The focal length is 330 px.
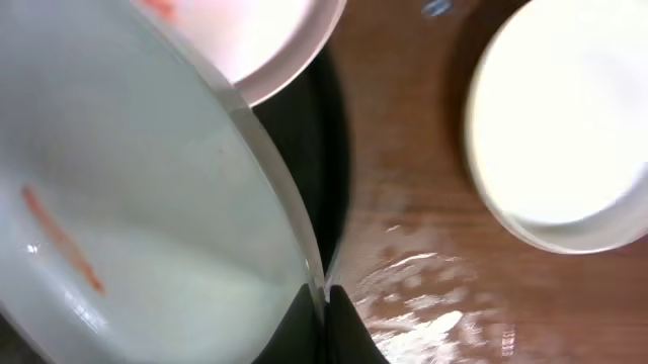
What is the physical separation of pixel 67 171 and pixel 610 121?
0.344 meters

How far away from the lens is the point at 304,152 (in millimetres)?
216

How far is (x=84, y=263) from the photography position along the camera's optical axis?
14.4 centimetres

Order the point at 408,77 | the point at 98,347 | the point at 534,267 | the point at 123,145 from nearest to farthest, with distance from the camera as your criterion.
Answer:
the point at 123,145
the point at 98,347
the point at 408,77
the point at 534,267

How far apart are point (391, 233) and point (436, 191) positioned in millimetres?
44

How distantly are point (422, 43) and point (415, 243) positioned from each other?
140 millimetres

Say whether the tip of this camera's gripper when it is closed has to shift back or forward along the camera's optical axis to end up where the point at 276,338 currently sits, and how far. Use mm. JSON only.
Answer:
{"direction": "back", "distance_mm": 32}

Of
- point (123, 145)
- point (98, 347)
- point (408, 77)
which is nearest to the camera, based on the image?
point (123, 145)

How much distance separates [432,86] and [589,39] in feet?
0.404

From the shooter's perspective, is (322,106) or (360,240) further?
(360,240)

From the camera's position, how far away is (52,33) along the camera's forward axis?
105 mm

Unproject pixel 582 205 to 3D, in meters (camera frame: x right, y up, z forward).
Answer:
(0.202, -0.019, 0.251)

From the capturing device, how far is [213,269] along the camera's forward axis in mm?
122

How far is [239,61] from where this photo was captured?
7.66 inches

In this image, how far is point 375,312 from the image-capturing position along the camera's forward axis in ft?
0.775

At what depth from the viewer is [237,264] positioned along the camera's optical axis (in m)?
0.118

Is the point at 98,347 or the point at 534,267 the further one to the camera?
the point at 534,267

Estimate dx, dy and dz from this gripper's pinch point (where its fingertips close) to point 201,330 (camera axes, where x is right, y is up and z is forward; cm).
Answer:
(-4.8, -2.5, 3.7)

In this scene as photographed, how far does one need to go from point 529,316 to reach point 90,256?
0.296 m

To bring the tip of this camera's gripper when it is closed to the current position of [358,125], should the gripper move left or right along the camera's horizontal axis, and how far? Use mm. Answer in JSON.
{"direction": "right", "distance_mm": 26}

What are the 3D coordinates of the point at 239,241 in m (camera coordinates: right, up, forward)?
(-0.029, -0.021, 0.115)

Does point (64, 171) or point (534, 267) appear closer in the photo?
point (64, 171)

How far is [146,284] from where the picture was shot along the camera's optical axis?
0.442 ft

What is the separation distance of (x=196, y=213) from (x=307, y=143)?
11.0cm

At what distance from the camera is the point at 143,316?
14.0 cm

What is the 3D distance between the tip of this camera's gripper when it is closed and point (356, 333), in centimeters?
3.1

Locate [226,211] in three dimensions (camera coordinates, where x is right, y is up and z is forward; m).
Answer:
(-0.033, -0.011, 0.113)
